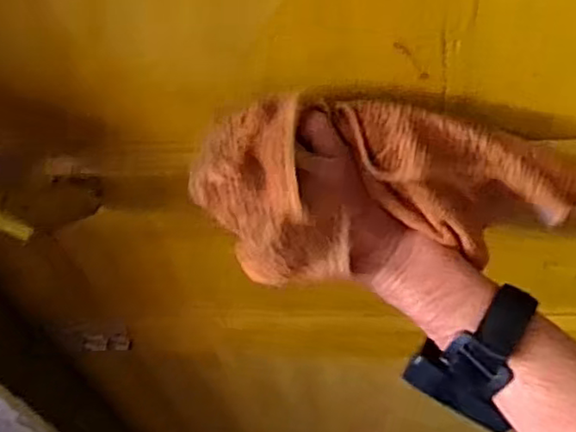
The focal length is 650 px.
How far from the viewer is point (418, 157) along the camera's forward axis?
357 mm

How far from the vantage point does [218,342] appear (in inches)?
26.11

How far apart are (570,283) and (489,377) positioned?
0.215 metres

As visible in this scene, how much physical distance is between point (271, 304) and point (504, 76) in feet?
1.014

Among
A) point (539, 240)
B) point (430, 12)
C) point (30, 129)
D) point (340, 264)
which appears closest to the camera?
point (430, 12)

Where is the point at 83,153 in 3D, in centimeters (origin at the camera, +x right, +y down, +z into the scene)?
(-13.4, -4.1, 42.6)

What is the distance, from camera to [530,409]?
0.345 metres

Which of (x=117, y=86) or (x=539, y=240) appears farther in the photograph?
(x=539, y=240)

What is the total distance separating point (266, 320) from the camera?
2.003 feet

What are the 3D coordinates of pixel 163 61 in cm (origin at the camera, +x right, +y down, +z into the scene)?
(-7.1, -8.8, 37.0)

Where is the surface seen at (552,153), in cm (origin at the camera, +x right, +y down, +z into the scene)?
(15.4, -3.6, 37.9)

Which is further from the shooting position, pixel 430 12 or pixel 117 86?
pixel 117 86

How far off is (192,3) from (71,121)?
0.123 m

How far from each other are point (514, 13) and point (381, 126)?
0.087 metres

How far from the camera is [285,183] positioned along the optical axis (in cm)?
34.4

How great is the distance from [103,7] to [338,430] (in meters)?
0.689

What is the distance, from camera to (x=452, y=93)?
14.80 inches

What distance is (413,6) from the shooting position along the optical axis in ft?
1.086

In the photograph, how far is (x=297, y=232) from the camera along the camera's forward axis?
361 mm

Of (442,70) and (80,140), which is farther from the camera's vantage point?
(80,140)

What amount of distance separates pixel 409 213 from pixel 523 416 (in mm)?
126

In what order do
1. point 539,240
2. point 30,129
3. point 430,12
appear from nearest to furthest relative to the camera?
point 430,12 < point 30,129 < point 539,240

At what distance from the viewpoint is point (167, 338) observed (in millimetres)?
665
